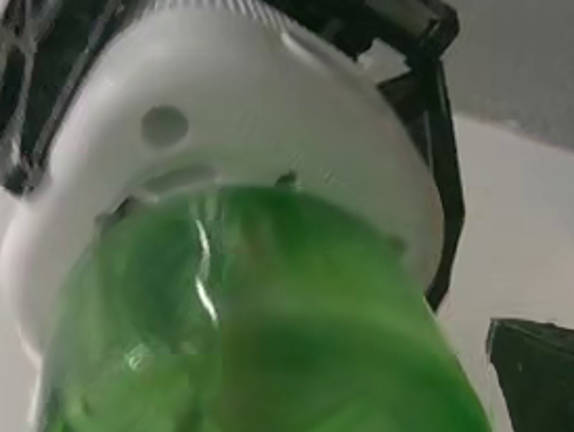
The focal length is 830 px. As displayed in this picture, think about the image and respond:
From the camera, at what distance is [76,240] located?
113 mm

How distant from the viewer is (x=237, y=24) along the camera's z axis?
0.379ft

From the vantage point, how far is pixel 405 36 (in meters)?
0.162

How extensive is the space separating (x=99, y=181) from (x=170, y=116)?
13 mm

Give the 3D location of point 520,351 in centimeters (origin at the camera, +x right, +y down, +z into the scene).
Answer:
(2.7, 1.6, 10.1)

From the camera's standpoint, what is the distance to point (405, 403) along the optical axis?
0.092 meters

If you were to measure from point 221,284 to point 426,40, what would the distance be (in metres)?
0.088

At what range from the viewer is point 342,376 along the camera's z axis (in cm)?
9.0

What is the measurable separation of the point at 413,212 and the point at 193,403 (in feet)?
0.177

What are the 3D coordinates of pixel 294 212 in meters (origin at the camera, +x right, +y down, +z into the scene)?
(0.001, 0.000, 0.104)

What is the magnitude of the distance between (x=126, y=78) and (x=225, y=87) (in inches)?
0.51

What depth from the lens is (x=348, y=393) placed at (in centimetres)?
9.0

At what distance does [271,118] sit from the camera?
4.46 inches

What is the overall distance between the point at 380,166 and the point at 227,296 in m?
0.041

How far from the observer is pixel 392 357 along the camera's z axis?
0.297 ft

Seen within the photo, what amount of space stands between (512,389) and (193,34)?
2.37 inches

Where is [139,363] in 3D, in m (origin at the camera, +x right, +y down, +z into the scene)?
(-0.016, 0.016, 0.086)

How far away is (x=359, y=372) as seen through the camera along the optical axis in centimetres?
9.0
